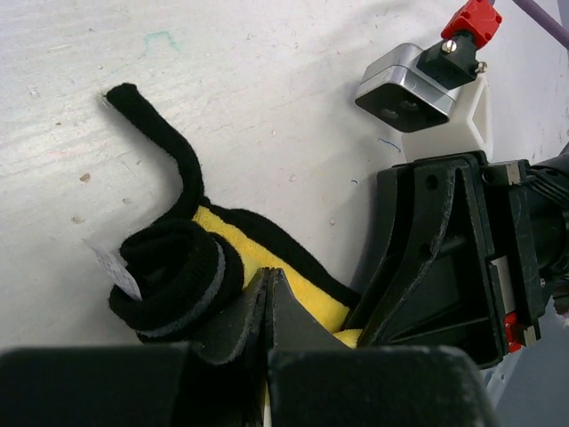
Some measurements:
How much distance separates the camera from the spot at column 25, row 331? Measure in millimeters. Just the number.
112
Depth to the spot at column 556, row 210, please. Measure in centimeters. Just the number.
17.5
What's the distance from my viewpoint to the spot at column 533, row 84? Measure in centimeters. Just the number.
39.4
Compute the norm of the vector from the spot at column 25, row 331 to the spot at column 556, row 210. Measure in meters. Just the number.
0.235
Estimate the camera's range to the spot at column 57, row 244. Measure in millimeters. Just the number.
118
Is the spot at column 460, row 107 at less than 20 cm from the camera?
yes
